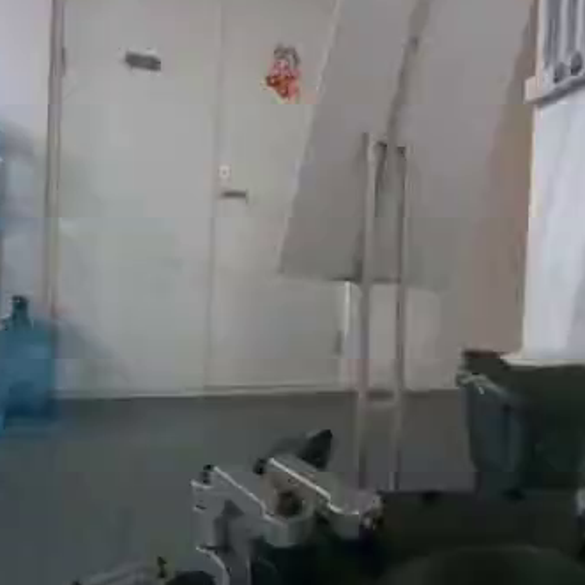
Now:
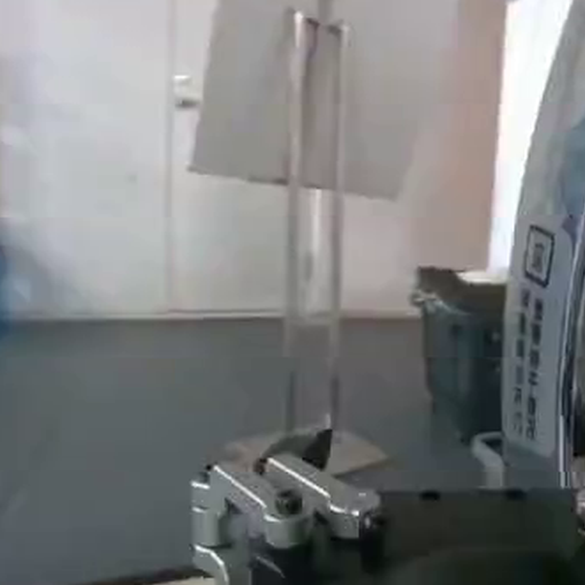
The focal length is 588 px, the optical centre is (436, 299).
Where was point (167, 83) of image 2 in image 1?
[212, 175]
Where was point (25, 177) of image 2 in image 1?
[80, 265]
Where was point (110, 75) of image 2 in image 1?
[162, 170]
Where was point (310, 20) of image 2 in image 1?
[381, 143]
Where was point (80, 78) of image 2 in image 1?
[135, 174]
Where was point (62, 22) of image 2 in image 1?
[122, 125]
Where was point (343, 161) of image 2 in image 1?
[406, 261]
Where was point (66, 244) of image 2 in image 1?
[114, 327]
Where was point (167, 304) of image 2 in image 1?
[205, 382]
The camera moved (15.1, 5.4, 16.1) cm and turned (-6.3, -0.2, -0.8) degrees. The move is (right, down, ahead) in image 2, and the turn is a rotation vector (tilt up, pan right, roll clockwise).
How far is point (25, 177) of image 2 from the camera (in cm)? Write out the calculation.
In image 1: (80, 265)
Lens distortion: too large to triangulate
Estimated depth ≈ 264.7 cm
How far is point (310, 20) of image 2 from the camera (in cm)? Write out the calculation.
In image 1: (381, 143)
Lens distortion: small
Without the rotation = (381, 143) rotated by (6.3, 0.2, 0.8) degrees = (384, 71)
Parallax in x = 384 − 310 = 74 px
Pixels from centre = 384 − 436 = -52 px
Depth = (focal length × move right − pixels from centre × move ahead) / parallax = (588 × 15.1 − (-52) × 16.1) / 74 = (8878.8 − (-837.2)) / 74 = 9716 / 74 = 131.3 cm
